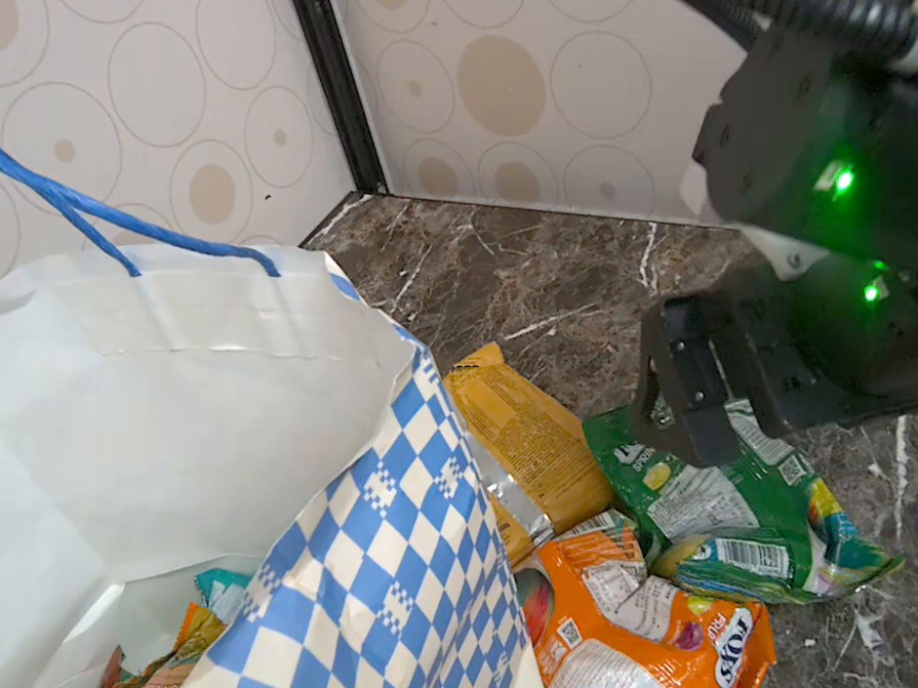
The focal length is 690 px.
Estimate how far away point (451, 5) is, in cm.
71.0
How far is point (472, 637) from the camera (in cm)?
26.7
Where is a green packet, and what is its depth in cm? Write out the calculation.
Pixel: (748, 530)
Endpoints: (657, 574), (792, 446)
Apparent span = √((792 − 657)² + (574 − 446)²) = 186 px
Real span ≈ 10.4 cm
Depth = focal length × real span / apparent span = 690 × 10.4 / 186 = 38.6 cm
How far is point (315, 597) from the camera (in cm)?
18.3
